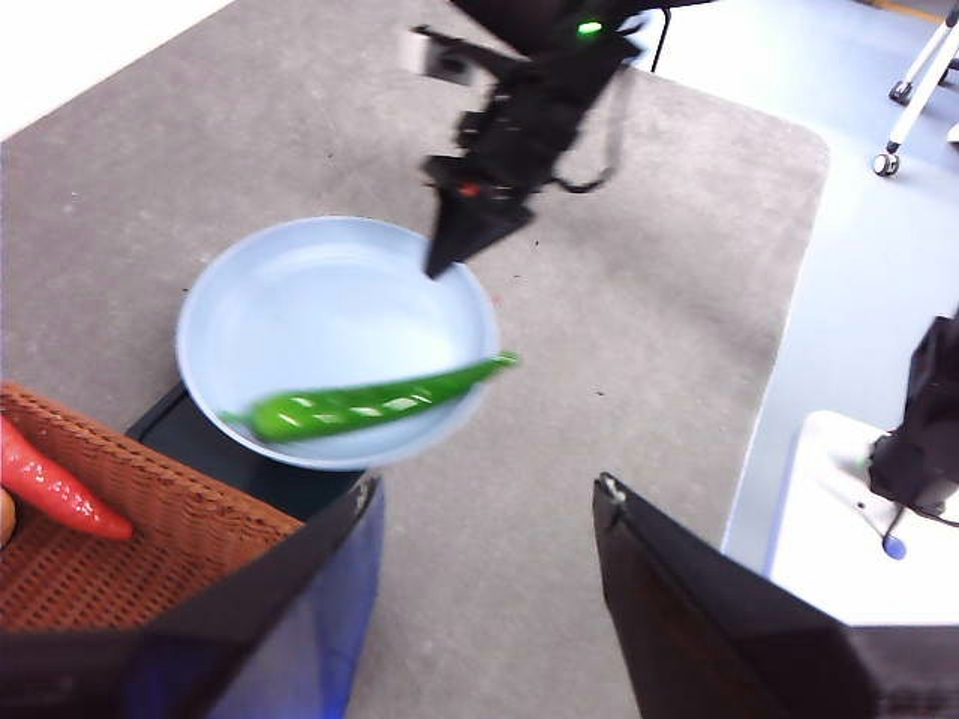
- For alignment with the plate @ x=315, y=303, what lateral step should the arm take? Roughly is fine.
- Should be 12 cm to the left.
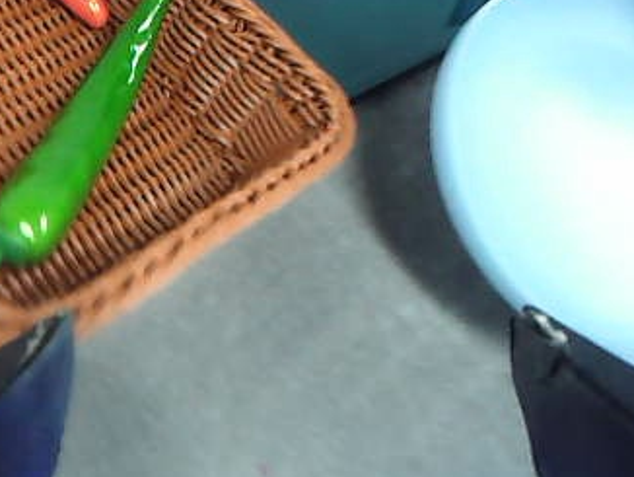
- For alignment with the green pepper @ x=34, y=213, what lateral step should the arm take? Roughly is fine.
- Should be 10 cm to the left.
